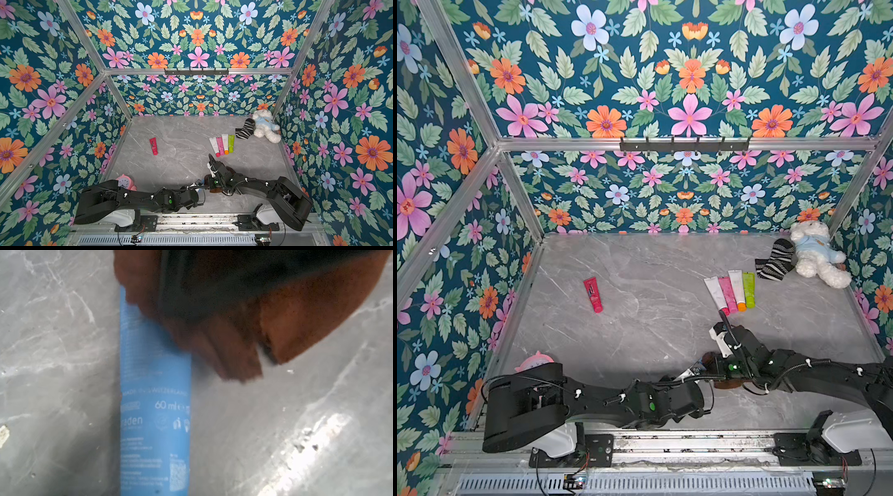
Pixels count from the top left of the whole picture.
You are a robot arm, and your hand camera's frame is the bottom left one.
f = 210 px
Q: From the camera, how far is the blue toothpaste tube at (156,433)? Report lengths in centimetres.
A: roughly 9.2 centimetres
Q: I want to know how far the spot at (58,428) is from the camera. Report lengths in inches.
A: roughly 4.2 inches
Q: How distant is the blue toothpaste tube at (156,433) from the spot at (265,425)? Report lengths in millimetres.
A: roughly 55 millimetres
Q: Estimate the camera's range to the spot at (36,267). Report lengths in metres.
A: roughly 0.136 metres
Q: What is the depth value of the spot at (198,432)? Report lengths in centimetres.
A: roughly 10.9 centimetres
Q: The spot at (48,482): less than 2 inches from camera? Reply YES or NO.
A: NO
